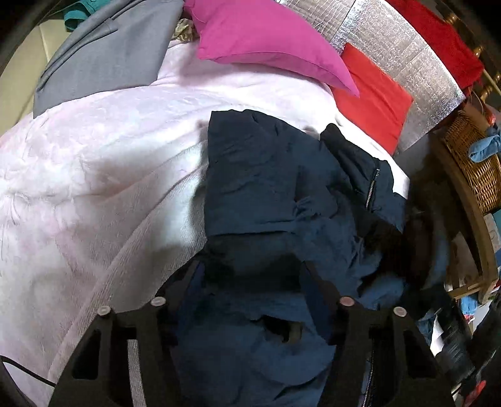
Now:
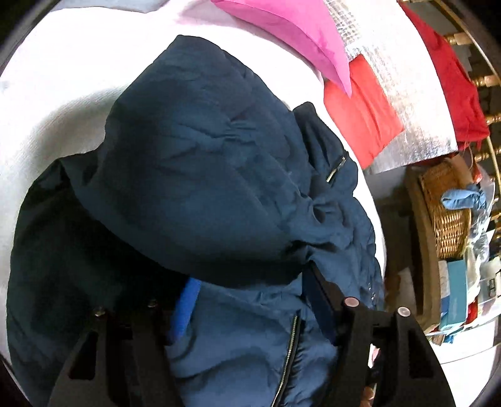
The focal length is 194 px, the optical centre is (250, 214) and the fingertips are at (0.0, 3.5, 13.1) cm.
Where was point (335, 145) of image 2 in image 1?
[367, 161]
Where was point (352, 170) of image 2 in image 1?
[386, 171]
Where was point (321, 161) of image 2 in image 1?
[360, 179]
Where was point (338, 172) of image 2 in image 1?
[377, 182]
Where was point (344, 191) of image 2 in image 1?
[385, 195]
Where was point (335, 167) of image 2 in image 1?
[373, 179]
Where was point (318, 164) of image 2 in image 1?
[359, 183]
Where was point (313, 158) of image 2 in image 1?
[354, 180]
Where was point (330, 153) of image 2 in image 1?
[365, 169]
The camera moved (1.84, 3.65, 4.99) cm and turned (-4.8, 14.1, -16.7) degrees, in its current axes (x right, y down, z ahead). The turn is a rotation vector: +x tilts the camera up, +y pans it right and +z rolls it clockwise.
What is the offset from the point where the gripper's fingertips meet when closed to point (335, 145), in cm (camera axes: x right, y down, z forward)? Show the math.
Same point in image 1: (367, 161)
Lens distortion: too large to triangulate
Depth ≈ 23.6 cm
Right of the camera ≈ 11.7 cm
Down from the camera ≈ -9.5 cm
Offset = (right, down, depth) − fingertips = (11.7, -9.5, 23.6) − (0.0, 3.5, 13.1) = (11.7, -13.0, 10.5) cm
Would closing now pinch that exact spot? no
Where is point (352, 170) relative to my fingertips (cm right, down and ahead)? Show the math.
Same point in image 1: (386, 171)
Lens distortion: too large to triangulate
Depth ≈ 29.1 cm
Right of the camera ≈ 17.5 cm
Down from the camera ≈ -7.6 cm
Offset = (right, down, depth) − fingertips = (17.5, -7.6, 29.1) − (0.0, 3.5, 13.1) = (17.5, -11.1, 16.0) cm
Would closing now pinch that exact spot? no
